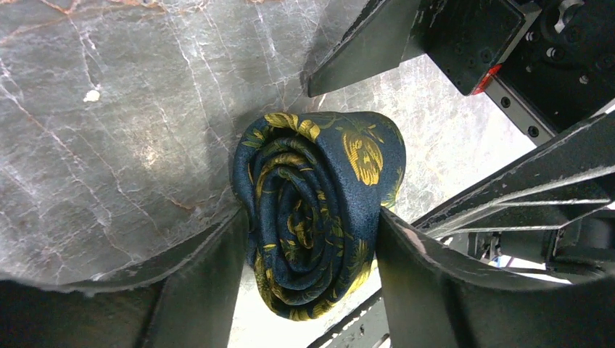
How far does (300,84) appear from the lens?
16.9 centimetres

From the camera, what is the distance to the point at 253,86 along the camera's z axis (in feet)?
0.487

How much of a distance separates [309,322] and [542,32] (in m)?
0.197

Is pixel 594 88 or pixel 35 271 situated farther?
pixel 594 88

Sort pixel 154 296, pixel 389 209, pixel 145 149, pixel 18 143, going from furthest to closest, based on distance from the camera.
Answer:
pixel 389 209, pixel 145 149, pixel 18 143, pixel 154 296

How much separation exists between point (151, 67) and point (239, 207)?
0.213 feet

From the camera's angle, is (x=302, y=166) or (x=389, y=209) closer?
(x=302, y=166)

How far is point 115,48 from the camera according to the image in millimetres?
108

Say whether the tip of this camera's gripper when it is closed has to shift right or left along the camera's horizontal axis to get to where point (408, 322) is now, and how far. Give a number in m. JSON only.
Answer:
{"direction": "right", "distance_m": 0.031}

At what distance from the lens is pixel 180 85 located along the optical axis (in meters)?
0.125

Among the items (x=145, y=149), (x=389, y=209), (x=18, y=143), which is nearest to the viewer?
(x=18, y=143)

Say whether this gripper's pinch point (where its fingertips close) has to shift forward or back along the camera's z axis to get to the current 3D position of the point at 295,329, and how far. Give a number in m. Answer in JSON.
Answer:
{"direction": "forward", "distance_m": 0.040}

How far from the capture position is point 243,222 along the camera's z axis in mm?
138

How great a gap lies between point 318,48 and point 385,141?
0.247 ft

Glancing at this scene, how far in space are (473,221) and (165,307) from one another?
11.8 centimetres

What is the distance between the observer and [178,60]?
12.3 cm

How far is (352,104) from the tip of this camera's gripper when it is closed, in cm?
8.7

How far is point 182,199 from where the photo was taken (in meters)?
0.131

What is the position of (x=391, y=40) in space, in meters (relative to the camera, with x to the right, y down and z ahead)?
(0.041, -0.069, 0.160)

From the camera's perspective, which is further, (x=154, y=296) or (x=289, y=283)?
(x=289, y=283)

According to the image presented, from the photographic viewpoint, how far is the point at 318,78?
160mm

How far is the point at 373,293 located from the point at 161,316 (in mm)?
211

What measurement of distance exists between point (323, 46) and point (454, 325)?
15.5cm

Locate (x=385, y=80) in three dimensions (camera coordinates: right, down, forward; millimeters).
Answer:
(53, -68, 225)

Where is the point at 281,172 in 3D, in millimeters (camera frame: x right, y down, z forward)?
(-12, -1, 122)

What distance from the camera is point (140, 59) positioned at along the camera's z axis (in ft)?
0.372

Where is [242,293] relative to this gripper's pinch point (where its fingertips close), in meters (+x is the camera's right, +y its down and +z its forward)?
(-0.033, 0.042, 0.009)
